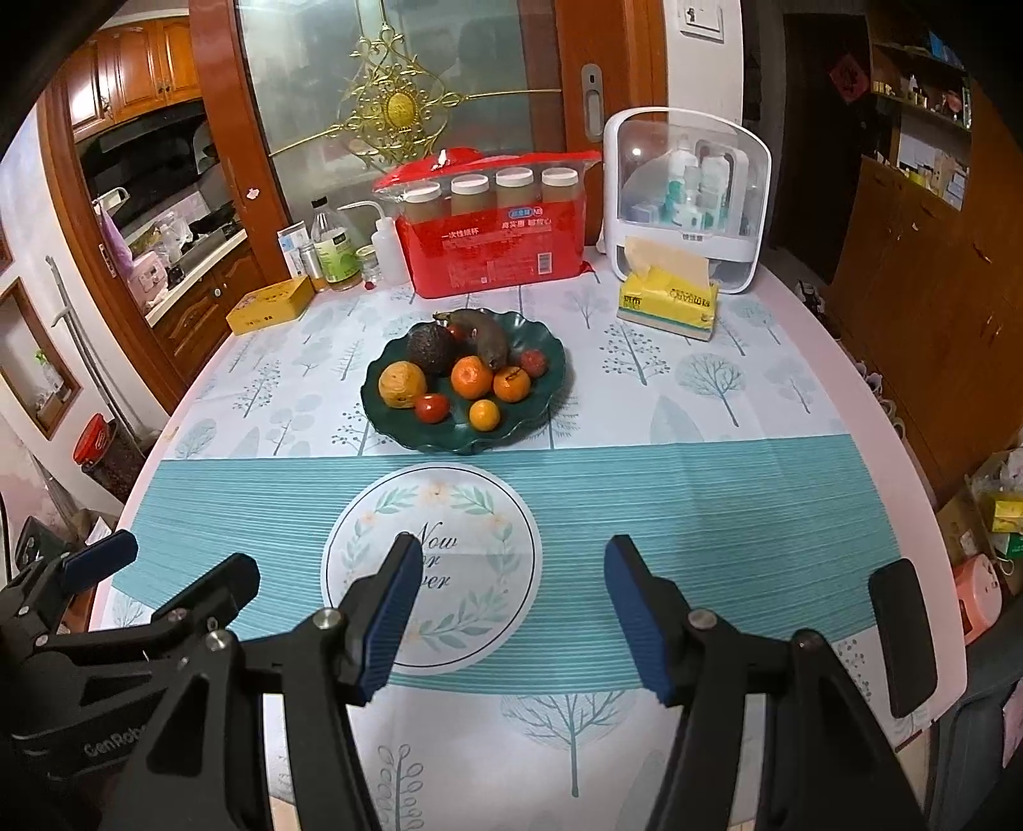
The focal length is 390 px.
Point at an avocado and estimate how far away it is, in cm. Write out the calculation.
Pixel: (431, 347)
Edges: (406, 349), (456, 349)
Size in pixels = 456 − 406 = 50 px
Actual size ≈ 5.7 cm
Distance = focal length × actual size ÷ size in pixels = 390 × 5.7 ÷ 50 = 44.5 cm
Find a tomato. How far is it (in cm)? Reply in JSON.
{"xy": [431, 408], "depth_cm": 40.4}
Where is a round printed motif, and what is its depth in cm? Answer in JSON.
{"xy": [477, 532], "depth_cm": 33.7}
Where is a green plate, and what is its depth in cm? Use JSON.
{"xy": [452, 436], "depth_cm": 40.2}
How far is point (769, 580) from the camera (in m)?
0.271
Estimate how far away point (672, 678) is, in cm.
6.5
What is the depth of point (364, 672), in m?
0.067
